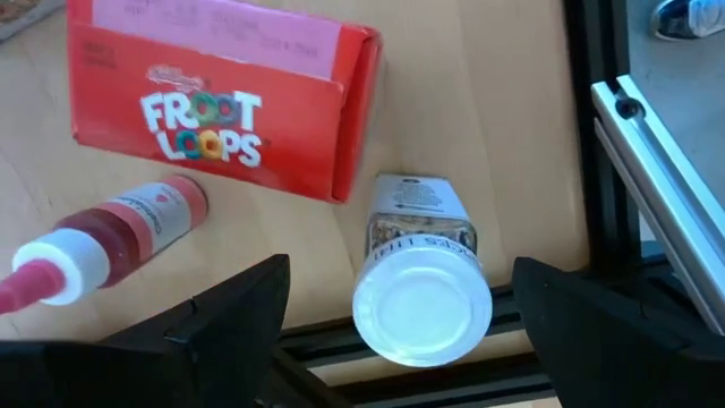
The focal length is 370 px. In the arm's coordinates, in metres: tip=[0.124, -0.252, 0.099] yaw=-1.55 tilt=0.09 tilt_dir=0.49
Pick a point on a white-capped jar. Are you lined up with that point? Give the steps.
White-capped jar: pixel (420, 289)
Spot straight below the gripper: (399, 268)
Error right in the image ≈ 0.007 m
Error up in the image ≈ -0.007 m
Image right, in the arm's axes = (cos(yaw), sin(yaw)) = (cos(-1.55), sin(-1.55)) = (0.021, -1.000)
Image up, in the arm's axes = (-sin(yaw), cos(yaw)) = (1.000, 0.021)
Move = error right × image right + error up × image up = 0.007 × (0.021, -1.000) + (-0.007) × (1.000, 0.021) = (-0.007, -0.007) m
Target = tip + move = (0.124, -0.252) + (-0.007, -0.007) = (0.117, -0.259) m
Distance to move = √((-0.007)² + (-0.007)²) = 0.010 m
Lined up (within 0.02 m)? 0.010 < 0.02, so yes
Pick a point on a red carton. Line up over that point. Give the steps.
Red carton: pixel (221, 108)
Spot straight below the gripper: (399, 268)
Error right in the image ≈ -0.042 m
Error up in the image ≈ 0.047 m
Image right, in the arm's axes = (cos(yaw), sin(yaw)) = (cos(-1.55), sin(-1.55)) = (0.021, -1.000)
Image up, in the arm's axes = (-sin(yaw), cos(yaw)) = (1.000, 0.021)
Move = error right × image right + error up × image up = -0.042 × (0.021, -1.000) + 0.047 × (1.000, 0.021) = (0.046, 0.043) m
Target = tip + move = (0.124, -0.252) + (0.046, 0.043) = (0.170, -0.209) m
Distance to move = √(0.046² + 0.043²) = 0.063 m
Already lined up (within 0.02 m)? 0.063 ≥ 0.02, so no
